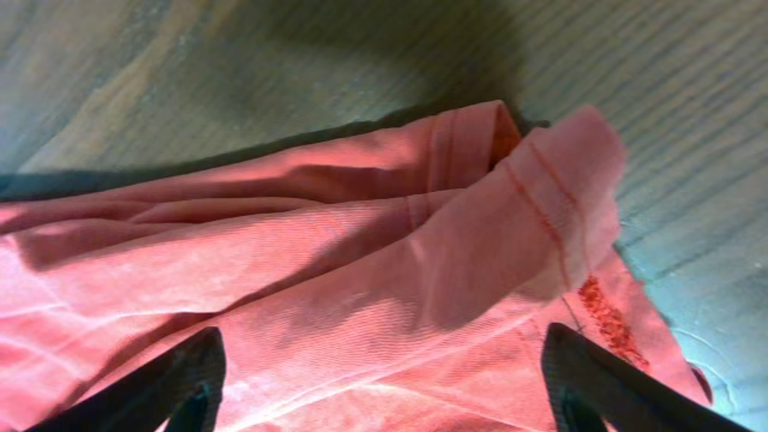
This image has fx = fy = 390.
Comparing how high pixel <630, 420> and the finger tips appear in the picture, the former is lower.
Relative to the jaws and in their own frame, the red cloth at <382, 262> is 0.0 cm to the right, 0.5 cm up and 3.6 cm forward.
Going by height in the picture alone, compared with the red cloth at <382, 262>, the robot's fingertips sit lower.
